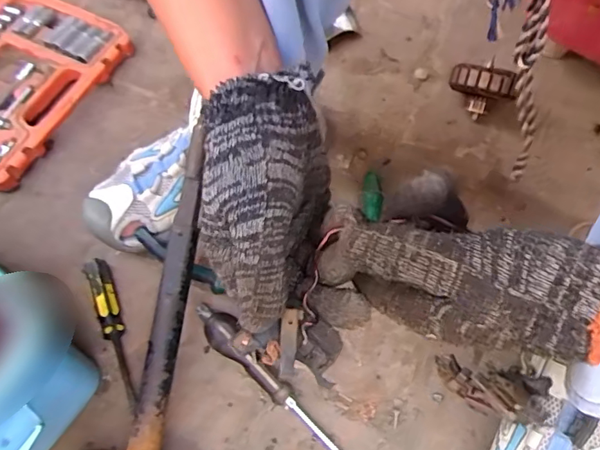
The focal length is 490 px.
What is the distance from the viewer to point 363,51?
0.629 meters

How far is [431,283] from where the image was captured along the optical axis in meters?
0.209

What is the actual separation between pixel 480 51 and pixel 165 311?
0.484 meters

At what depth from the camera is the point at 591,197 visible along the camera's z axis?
0.514 meters

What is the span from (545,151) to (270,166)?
16.93 inches

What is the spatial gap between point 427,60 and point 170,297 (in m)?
0.433

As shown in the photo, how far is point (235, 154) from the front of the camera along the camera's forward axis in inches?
9.61

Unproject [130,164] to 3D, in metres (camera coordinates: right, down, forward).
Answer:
(-0.169, -0.060, 0.510)

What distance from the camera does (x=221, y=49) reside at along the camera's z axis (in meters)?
0.259

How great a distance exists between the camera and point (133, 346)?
1.579 feet

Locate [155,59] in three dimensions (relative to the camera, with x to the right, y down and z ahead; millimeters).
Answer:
(-181, -208, 636)

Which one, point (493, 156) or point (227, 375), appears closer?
point (227, 375)

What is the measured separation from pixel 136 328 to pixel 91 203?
129 millimetres

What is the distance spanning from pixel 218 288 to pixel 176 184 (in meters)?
0.108

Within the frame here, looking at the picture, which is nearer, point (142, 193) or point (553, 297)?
point (553, 297)

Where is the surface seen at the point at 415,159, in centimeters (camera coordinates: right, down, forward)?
(13.2, -7.5, 55.4)

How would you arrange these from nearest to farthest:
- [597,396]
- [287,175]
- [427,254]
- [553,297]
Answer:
[553,297], [427,254], [287,175], [597,396]

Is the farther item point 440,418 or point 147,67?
point 147,67

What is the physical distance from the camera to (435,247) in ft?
0.680

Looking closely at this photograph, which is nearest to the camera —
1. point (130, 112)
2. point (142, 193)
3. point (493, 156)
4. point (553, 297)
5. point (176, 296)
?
point (553, 297)

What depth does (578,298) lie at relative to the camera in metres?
0.183

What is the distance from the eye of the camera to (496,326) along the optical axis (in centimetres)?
19.9

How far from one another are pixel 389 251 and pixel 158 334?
0.271m
